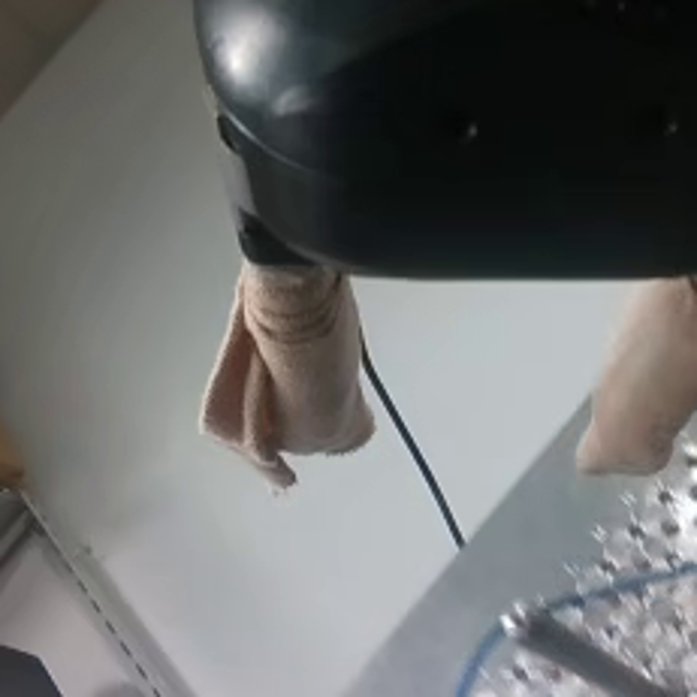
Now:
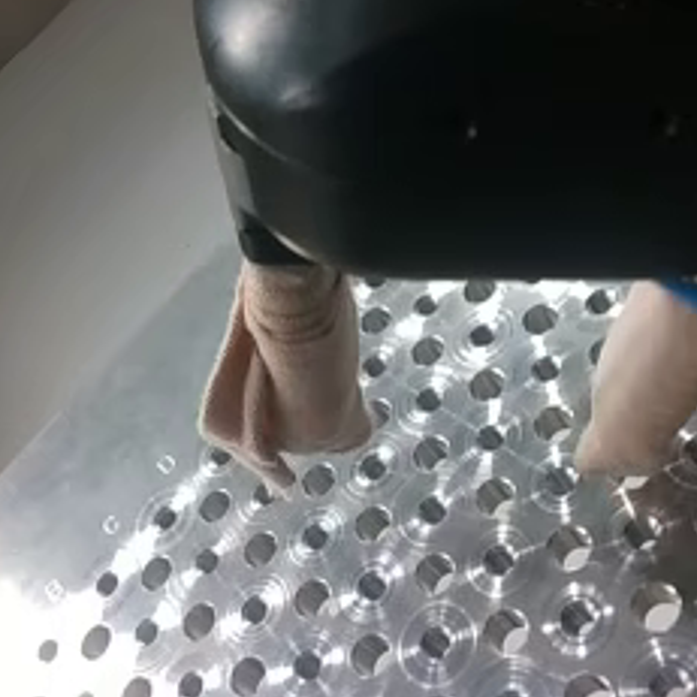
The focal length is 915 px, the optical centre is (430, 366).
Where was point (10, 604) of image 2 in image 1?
out of view
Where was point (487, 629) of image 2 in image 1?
out of view
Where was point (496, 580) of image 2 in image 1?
out of view
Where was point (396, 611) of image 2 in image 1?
out of view
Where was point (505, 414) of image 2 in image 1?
out of view
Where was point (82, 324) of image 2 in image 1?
[156, 343]
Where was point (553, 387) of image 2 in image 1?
out of view
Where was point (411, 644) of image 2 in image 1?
out of view
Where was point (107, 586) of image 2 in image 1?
out of view
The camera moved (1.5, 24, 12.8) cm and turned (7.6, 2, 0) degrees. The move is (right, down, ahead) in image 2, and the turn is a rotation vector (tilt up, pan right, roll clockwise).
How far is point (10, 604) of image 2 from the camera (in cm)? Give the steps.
Same point in image 1: out of view, so can't triangulate
Estimated depth ≈ 23.1 cm
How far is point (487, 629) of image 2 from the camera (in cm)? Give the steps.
Same point in image 1: out of view, so can't triangulate
Estimated depth ≈ 17.6 cm
